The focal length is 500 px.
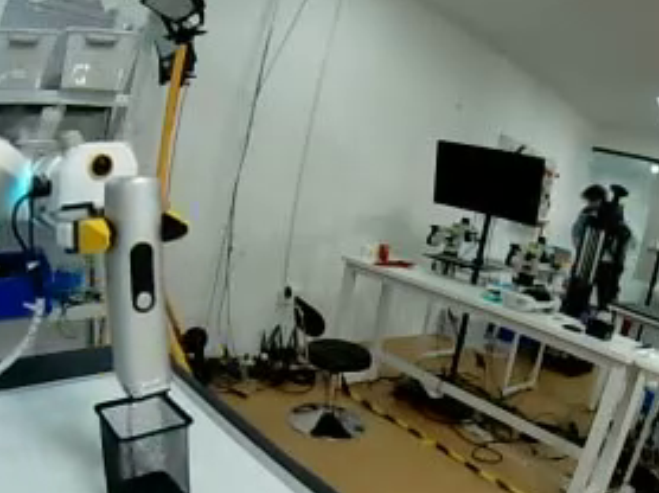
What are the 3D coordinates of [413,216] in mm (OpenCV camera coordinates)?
(615, -228, 3700)

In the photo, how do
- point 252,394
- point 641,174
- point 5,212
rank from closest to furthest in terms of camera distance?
1. point 5,212
2. point 252,394
3. point 641,174

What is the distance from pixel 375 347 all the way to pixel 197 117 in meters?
1.677

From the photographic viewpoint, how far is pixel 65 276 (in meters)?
1.849

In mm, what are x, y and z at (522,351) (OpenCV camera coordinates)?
(1595, 839, 3847)

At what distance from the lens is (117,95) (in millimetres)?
1732

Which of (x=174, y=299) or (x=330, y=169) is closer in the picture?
(x=174, y=299)

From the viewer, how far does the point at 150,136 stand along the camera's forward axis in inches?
93.68

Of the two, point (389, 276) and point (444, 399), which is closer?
point (389, 276)

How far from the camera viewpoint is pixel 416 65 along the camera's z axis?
135.97 inches

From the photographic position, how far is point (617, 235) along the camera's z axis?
12.145 feet

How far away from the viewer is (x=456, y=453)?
6.925 ft

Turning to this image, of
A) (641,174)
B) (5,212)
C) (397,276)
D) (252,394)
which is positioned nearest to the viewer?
(5,212)

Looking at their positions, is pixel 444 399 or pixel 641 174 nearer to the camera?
pixel 444 399

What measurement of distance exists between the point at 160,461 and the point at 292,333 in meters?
2.762

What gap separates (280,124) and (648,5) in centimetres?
235.7

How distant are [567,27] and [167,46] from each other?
108.50 inches

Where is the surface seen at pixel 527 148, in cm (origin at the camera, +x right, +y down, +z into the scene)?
(183.3, -102.7, 451.9)

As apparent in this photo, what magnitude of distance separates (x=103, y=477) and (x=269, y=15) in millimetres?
2734

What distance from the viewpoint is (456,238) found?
3248 mm

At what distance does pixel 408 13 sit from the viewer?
332.2 cm

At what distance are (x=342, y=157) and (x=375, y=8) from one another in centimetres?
108.4

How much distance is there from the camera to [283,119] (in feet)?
9.432
